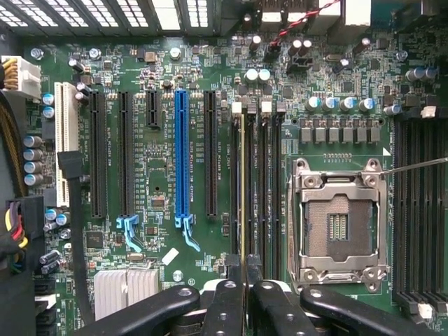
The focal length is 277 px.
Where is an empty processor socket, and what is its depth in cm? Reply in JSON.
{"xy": [339, 223], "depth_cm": 20.7}
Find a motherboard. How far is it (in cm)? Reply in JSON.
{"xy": [161, 174], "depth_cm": 20.5}
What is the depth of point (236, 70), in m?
0.20
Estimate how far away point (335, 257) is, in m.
0.21
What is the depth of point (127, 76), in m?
0.20
